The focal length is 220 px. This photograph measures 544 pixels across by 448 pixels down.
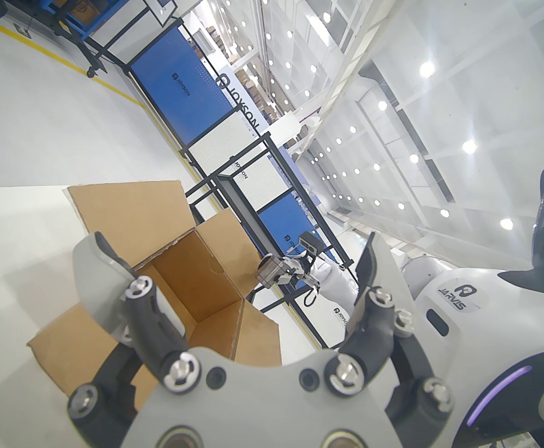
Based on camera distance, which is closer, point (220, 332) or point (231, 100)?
point (220, 332)

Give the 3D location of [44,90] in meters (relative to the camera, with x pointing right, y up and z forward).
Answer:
(-1.615, 0.949, 1.349)

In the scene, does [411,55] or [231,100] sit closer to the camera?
[231,100]

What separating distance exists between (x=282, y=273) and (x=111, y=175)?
5.512 ft

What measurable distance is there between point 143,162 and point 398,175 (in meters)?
5.920

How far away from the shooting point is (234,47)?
5.355 metres

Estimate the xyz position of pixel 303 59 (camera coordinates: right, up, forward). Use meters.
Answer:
(0.786, 4.119, 5.363)

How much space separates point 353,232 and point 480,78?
4.104 meters

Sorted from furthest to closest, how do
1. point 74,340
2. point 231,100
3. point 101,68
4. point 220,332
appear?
1. point 231,100
2. point 101,68
3. point 220,332
4. point 74,340

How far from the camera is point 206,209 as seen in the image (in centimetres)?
295.4

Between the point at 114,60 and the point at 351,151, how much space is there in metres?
5.813

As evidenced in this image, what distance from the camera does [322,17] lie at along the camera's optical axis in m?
4.321

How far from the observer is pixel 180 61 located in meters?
2.919

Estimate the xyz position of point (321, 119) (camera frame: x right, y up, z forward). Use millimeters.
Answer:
(1426, 2993, 6236)

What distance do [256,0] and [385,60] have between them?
300.7 cm

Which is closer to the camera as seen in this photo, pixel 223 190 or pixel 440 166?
pixel 223 190

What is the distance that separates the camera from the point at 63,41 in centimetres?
191.0

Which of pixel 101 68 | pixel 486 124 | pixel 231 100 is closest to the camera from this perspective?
pixel 101 68

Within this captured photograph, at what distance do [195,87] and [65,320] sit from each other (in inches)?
137.16

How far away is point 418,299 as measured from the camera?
498 mm

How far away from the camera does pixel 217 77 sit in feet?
9.571

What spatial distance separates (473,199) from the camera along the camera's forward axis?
4.651m

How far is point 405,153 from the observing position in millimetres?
5363
